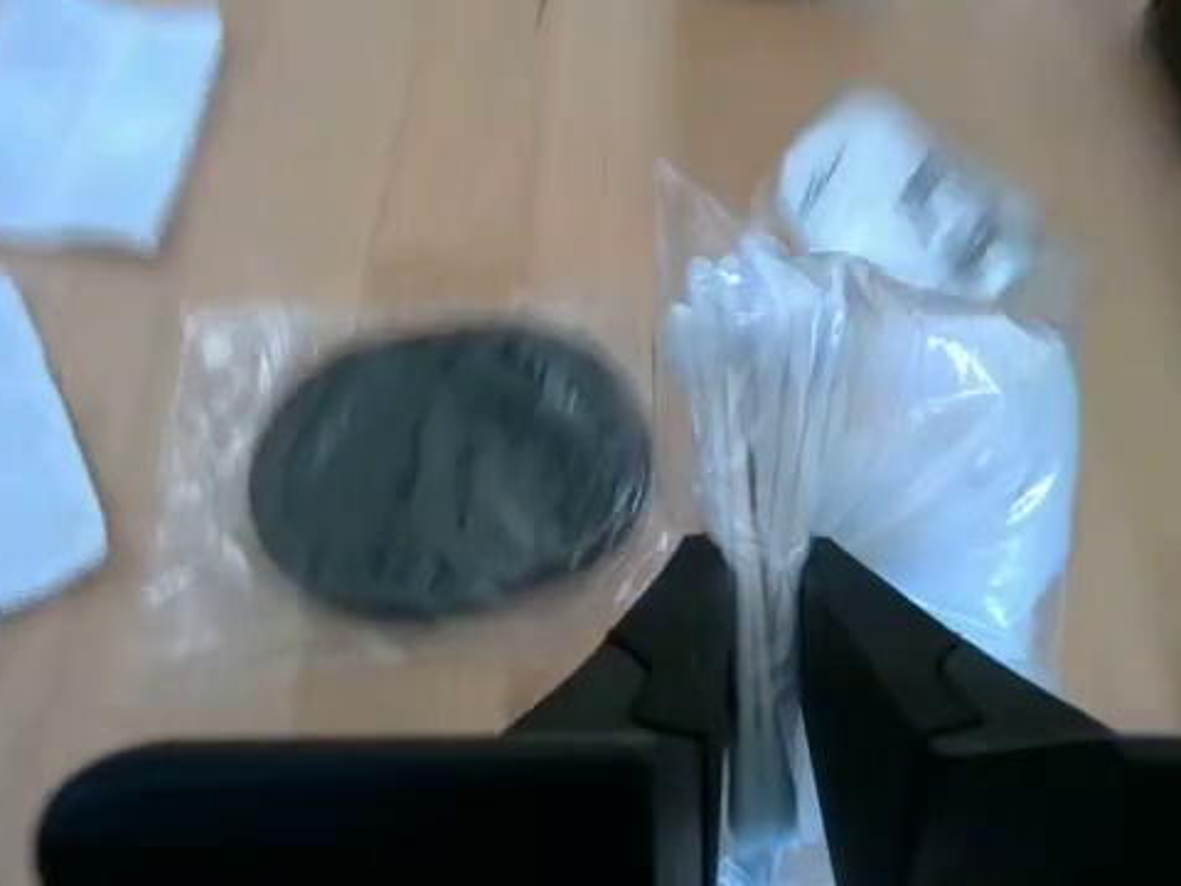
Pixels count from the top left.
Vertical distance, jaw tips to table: 9.9 centimeters.
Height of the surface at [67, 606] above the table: 0.0 centimeters.
